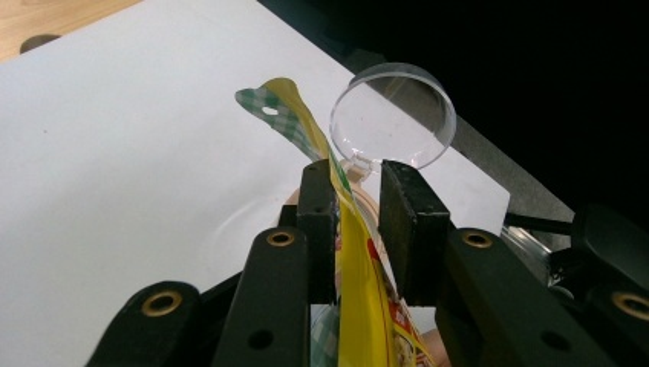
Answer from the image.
Is it the case that pixel (354,104) is closer to the camera than pixel (469,256)?

No

Is it the case that pixel (89,237) is closer to the camera than pixel (123,32)?

Yes

Is it the case that pixel (591,318) is closer to the camera than pixel (238,121)?

Yes

What's the length of the vector from pixel (123,32) to pixel (354,104)? Use cm.

About 28.8 cm

If you measured straight from pixel (469,256) to pixel (591,318) with a ruler, what would you get? Use cm.

About 2.5 cm

